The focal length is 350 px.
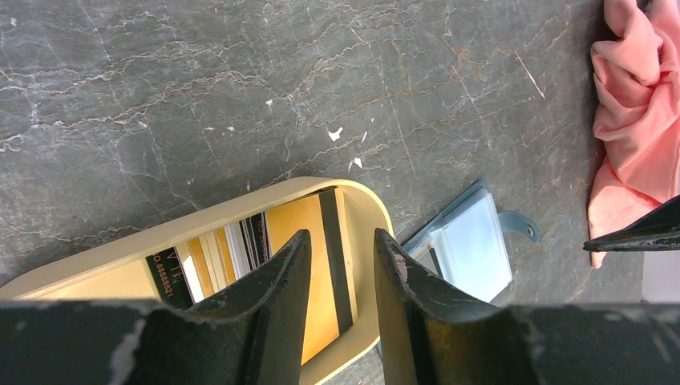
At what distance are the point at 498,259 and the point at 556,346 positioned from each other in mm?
300

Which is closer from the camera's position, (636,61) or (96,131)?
(96,131)

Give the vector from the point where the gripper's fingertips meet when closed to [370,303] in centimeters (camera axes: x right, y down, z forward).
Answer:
(1.7, 4.7, 5.7)

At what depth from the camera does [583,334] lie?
3.2cm

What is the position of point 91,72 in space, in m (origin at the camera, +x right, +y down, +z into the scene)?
(-0.109, -0.052, 0.147)

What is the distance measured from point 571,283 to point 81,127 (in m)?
0.513

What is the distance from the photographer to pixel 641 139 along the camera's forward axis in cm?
36.8

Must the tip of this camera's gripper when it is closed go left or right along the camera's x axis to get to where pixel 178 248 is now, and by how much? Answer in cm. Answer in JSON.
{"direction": "left", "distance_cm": 7.2}

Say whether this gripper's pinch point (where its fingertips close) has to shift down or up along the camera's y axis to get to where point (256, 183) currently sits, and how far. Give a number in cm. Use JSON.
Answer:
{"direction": "up", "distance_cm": 2.4}

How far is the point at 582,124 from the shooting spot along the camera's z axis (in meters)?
0.404

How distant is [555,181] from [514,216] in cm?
11.1

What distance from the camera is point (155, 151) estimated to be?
0.164 metres

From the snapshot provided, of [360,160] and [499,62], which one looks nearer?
[360,160]

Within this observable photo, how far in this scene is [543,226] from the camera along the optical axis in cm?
37.8

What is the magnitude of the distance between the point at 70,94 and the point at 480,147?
11.06 inches

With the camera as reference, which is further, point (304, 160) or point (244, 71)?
point (304, 160)

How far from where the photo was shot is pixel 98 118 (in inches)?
5.92

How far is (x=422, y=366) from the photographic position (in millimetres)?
58

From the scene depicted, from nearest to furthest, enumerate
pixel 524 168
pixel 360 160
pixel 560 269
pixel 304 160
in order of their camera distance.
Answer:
pixel 304 160
pixel 360 160
pixel 524 168
pixel 560 269

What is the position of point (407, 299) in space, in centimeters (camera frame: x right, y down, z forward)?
(1.4, 2.3, 7.6)

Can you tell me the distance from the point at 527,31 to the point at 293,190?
291 mm

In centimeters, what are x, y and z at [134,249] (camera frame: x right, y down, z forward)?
(-8.1, 2.1, 13.2)

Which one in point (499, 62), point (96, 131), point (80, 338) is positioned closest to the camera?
point (80, 338)

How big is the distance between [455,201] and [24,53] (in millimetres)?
273

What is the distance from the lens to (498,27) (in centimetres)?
29.7

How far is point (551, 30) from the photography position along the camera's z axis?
0.345 metres

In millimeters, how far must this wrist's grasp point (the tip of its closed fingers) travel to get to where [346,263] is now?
51
